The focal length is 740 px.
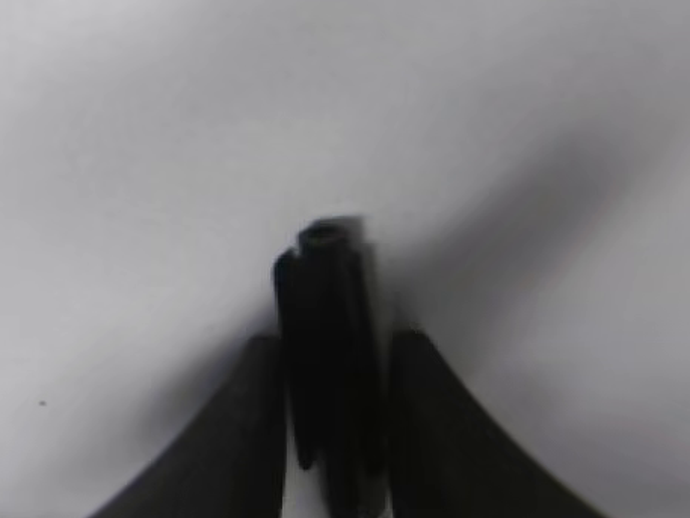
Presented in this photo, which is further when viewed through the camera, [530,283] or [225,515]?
[530,283]

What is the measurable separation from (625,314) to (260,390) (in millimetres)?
56

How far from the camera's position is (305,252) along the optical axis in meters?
0.105

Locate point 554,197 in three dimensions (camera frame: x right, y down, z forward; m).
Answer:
(0.030, -0.009, 0.104)

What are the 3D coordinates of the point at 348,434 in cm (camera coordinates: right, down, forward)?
(0.0, 2.7, 11.6)

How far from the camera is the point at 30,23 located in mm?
95

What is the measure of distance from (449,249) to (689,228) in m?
0.034

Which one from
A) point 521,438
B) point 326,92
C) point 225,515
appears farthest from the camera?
point 521,438

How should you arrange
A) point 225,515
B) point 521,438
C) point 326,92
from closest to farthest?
point 225,515 → point 326,92 → point 521,438

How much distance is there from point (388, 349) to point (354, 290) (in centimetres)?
1.4

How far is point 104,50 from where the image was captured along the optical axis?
0.097 meters

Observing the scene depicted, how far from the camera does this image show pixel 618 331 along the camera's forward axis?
114mm

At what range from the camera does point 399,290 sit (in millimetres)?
112

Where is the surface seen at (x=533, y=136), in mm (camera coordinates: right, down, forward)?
(26, -17, 101)

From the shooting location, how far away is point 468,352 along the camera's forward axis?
11.6 centimetres

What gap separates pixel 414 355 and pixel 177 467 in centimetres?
4.0

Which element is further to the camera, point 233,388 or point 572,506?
point 233,388

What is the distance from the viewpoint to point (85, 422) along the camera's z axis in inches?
4.83

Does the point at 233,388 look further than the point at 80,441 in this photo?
No

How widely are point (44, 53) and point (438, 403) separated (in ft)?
0.225

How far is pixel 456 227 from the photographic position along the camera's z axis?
0.107 m

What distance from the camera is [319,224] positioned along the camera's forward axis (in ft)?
0.350
